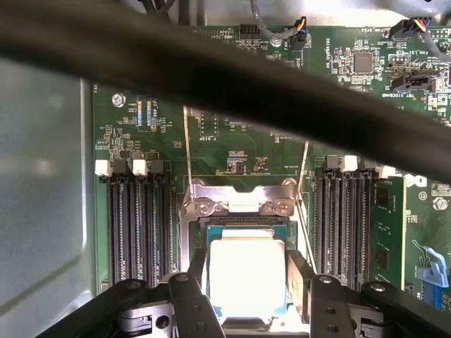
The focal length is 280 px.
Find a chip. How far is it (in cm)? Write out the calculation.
Position in the image: (362, 59)
Edges: (363, 53), (363, 72)
Size in pixels = 72 − 53 = 19 px
Physical size ≈ 1.2 cm
Depth = focal length × physical size / size in pixels = 280 × 1.2 / 19 = 17.7 cm
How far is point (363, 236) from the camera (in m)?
0.164
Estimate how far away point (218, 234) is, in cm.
15.8
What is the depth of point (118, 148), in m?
0.166
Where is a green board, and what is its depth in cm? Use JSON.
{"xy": [223, 144], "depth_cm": 16.6}
